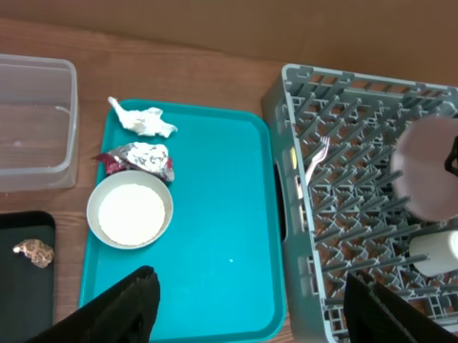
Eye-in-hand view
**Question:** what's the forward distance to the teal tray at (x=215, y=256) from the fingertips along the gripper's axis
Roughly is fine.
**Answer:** Looks like 32 centimetres.

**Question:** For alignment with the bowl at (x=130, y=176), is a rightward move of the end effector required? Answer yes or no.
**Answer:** No

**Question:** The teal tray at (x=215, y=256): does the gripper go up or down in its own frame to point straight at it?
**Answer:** It's down.

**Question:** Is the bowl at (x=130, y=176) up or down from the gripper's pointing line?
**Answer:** It's down in the gripper's frame.

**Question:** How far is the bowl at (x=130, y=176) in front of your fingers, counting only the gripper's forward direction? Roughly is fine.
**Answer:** Roughly 36 centimetres ahead of the tips.

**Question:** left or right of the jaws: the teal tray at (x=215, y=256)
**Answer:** Confirmed: left.

